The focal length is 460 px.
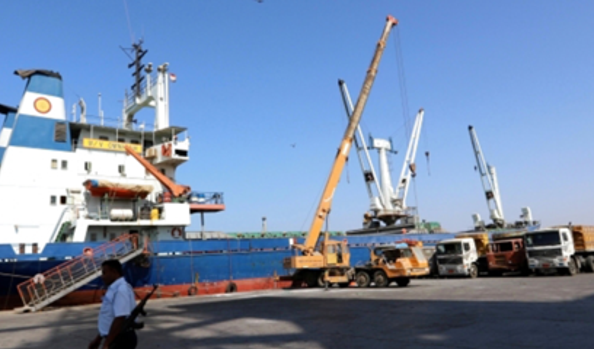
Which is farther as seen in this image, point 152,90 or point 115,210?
point 152,90

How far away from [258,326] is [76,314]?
8.74 metres

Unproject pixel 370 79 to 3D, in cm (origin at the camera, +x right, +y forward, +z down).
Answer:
(441, 2822, -580)

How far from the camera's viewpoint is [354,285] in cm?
2467

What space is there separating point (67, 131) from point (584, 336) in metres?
23.3

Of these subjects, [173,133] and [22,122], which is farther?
[173,133]

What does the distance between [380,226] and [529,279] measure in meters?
28.5

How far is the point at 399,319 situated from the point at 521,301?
15.1 ft

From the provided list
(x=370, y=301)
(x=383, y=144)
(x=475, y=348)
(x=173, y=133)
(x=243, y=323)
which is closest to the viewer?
(x=475, y=348)

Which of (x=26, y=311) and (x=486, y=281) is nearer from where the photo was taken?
(x=26, y=311)

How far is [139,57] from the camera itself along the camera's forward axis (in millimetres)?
31052

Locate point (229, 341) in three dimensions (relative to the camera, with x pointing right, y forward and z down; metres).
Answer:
(-1.38, 9.18, 3.37)

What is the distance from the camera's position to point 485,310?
12.1 meters

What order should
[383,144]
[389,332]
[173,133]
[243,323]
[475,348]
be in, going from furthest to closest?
1. [383,144]
2. [173,133]
3. [243,323]
4. [389,332]
5. [475,348]

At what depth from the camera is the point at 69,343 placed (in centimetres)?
956

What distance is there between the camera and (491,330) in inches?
357

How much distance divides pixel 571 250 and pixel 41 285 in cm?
2621

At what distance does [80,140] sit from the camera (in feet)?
78.9

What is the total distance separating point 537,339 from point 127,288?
22.9 feet

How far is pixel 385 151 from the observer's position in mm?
55642

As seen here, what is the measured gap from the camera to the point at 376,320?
36.5ft

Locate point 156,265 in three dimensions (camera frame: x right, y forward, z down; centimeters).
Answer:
(-714, 2274, 461)

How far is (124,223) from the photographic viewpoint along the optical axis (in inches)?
900
